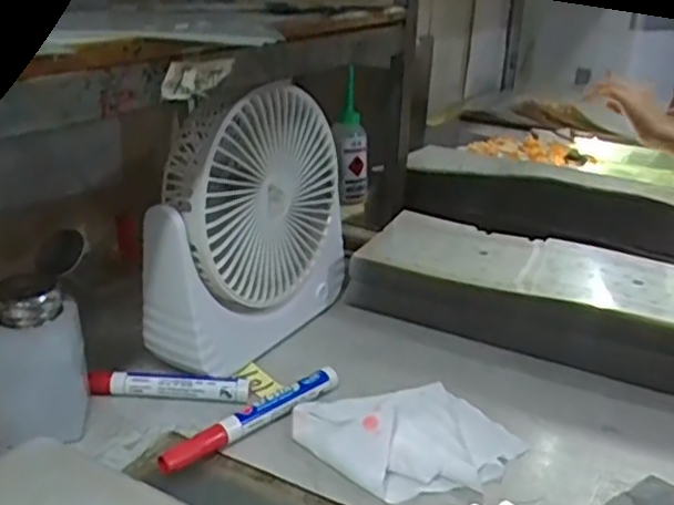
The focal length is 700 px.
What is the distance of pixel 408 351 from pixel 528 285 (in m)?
0.11

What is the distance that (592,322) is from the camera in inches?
20.75

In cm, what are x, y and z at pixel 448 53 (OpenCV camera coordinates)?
(21.6, -38.6, 135.1)

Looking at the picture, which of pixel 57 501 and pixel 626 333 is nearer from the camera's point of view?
pixel 57 501

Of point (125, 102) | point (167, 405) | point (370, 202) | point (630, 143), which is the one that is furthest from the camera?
point (630, 143)

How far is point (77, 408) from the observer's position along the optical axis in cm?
45.7

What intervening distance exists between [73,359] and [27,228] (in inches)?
9.83

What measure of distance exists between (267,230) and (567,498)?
27.5 centimetres

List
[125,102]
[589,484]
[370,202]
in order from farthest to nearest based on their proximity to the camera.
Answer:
[370,202], [589,484], [125,102]

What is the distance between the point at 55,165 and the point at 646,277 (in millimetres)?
536

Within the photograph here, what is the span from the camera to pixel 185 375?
50.4 cm

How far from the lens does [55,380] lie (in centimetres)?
44.6

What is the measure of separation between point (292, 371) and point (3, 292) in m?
0.23

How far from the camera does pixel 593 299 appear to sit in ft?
1.73

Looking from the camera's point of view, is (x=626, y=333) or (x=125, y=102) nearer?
(x=125, y=102)

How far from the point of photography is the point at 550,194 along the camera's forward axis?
710 mm

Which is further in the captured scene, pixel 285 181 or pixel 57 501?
pixel 285 181

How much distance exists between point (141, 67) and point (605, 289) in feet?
1.27

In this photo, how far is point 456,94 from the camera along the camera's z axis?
1496 millimetres

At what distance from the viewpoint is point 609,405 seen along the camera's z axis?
20.12 inches

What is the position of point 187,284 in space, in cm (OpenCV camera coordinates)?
(-10.1, 2.1, 47.1)

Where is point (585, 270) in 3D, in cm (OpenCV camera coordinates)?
(20.4, 1.5, 57.0)

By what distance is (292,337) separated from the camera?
0.57m
